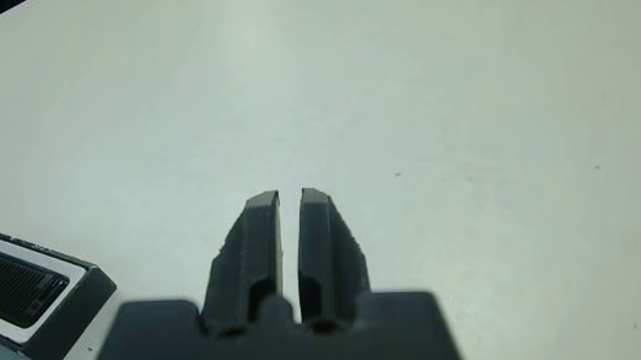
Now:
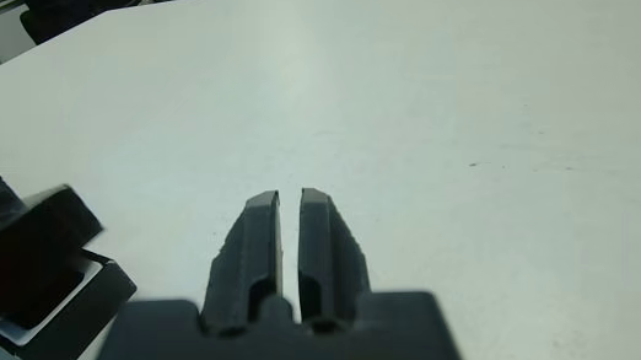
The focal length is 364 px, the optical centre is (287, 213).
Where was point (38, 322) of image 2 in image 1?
[33, 322]
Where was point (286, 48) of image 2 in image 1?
[244, 46]
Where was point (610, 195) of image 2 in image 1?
[504, 201]
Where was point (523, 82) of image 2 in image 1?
[450, 95]
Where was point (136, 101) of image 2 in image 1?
[96, 96]
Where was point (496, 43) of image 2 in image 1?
[431, 54]
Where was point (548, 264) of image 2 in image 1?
[452, 258]
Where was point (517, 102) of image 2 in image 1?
[443, 114]
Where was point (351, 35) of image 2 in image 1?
[305, 35]
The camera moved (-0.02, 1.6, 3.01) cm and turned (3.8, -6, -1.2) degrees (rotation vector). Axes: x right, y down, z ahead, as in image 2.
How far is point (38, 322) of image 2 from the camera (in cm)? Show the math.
Same point in image 1: (33, 322)
Lens distortion: small
Without the rotation = (33, 322) rotated by (-3.8, 6, 1.2) degrees = (79, 336)
Parallax in x = 79 − 38 = 41 px
Pixels from centre = 79 − 287 = -208 px
Depth = (focal length × move right − pixels from centre × move ahead) ÷ parallax = (364 × (-0.02) − (-208) × 3.01) ÷ 41 = (-7.28 − (-626.08)) ÷ 41 = 618.8 ÷ 41 = 15.1 cm
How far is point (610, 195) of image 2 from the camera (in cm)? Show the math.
Same point in image 1: (504, 201)
Lens distortion: small
Without the rotation = (504, 201) rotated by (-3.8, 6, 1.2) degrees = (559, 230)
Parallax in x = 559 − 610 = -51 px
Pixels from centre = 559 − 287 = 272 px
Depth = (focal length × move right − pixels from centre × move ahead) ÷ parallax = (364 × (-0.02) − 272 × 3.01) ÷ (-51) = (-7.28 − 818.72) ÷ (-51) = -826 ÷ (-51) = 16.2 cm
